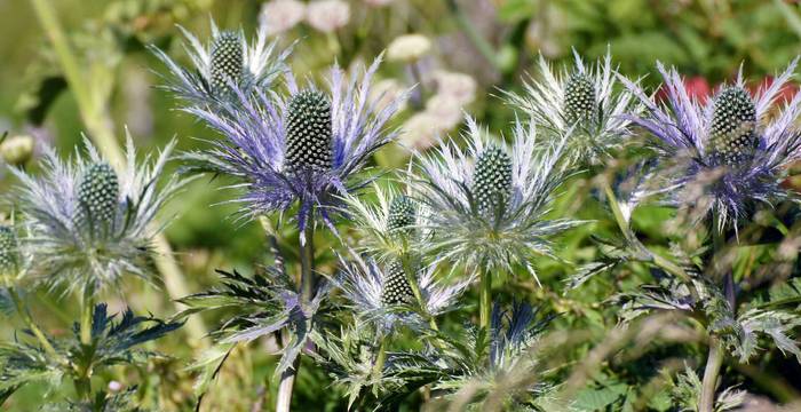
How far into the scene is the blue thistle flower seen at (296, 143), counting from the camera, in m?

0.547 m

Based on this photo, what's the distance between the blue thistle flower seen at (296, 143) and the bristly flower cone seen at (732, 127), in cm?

17.4 cm

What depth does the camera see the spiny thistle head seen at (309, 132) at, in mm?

544 mm

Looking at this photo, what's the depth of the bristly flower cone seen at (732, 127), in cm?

53.5 cm

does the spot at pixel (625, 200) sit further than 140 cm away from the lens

No

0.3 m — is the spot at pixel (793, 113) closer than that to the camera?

No

